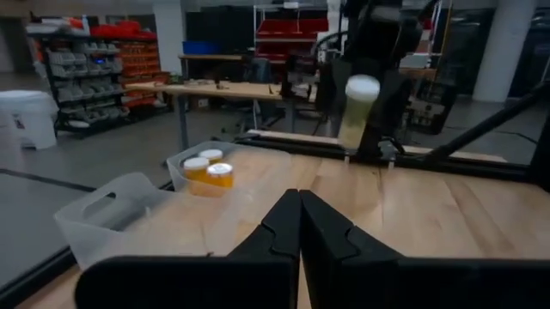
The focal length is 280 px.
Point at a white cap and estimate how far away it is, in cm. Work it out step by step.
Position in the image: (363, 85)
Edge pixels: (346, 86), (379, 89)
Size in the image = sqrt((379 - 346)^2 + (89 - 86)^2) = 33 px
True size ≈ 2.7 cm
Distance = focal length * true size / size in the image = 280 * 2.7 / 33 = 22.9 cm
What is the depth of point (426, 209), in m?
0.506
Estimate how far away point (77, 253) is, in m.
0.339
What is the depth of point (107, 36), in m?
3.700
